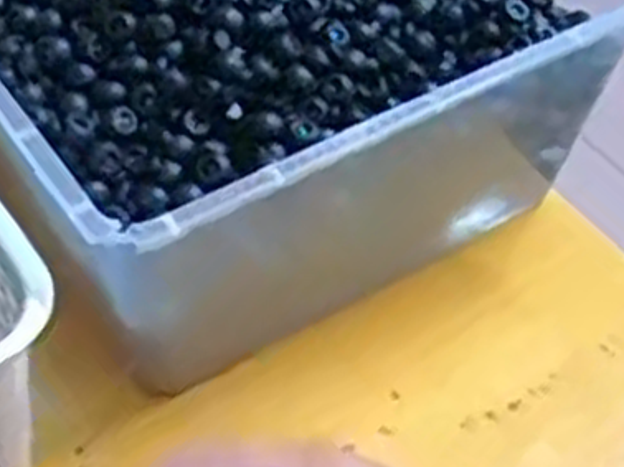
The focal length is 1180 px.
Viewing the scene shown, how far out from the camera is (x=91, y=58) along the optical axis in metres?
0.520

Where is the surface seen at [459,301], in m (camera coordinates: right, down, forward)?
(0.070, 0.032, 0.568)

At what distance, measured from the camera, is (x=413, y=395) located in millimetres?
540

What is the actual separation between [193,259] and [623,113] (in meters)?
0.971

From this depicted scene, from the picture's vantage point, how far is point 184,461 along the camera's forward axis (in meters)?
0.352

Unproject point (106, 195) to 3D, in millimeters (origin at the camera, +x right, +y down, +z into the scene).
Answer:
(-88, -16, 502)

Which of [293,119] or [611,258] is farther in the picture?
[611,258]

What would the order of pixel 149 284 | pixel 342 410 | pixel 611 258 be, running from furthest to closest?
1. pixel 611 258
2. pixel 342 410
3. pixel 149 284

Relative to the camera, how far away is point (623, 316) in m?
0.567

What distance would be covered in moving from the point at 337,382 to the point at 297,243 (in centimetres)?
7.1

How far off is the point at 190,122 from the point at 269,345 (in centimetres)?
11.2

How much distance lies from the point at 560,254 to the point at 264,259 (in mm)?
160

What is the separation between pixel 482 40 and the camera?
0.563 meters

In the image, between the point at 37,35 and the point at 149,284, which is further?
the point at 37,35

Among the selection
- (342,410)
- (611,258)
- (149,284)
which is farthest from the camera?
(611,258)

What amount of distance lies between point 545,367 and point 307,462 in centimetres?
23.4

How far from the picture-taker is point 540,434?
53.7cm

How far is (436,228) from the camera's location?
0.557 metres

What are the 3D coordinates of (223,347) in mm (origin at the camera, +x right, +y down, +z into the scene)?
(-39, 50, 525)

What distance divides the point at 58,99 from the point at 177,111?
5.4 centimetres

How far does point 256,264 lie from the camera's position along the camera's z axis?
503 mm

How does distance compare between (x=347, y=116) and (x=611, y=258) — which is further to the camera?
(x=611, y=258)

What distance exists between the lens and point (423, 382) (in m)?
0.543
